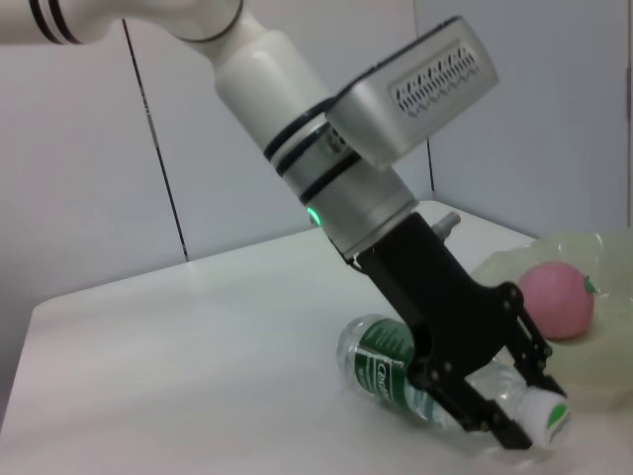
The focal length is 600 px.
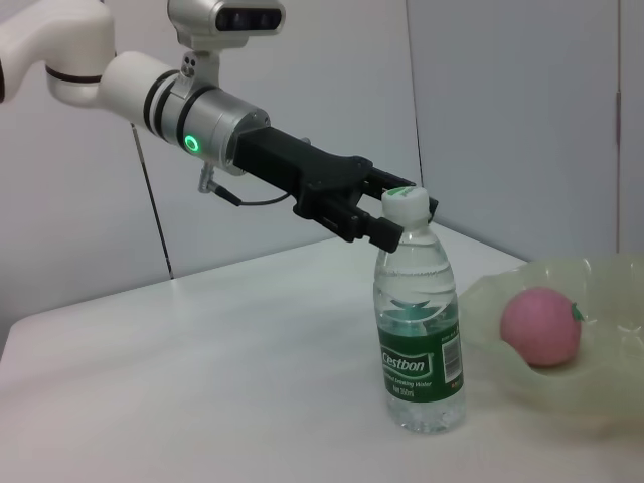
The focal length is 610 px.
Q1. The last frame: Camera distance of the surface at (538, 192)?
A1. approx. 69.0 centimeters

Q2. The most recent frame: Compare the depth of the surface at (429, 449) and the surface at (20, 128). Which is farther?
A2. the surface at (20, 128)

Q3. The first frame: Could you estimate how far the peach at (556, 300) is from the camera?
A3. approx. 48.6 centimeters

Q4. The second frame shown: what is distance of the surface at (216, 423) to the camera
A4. approx. 50.9 centimeters

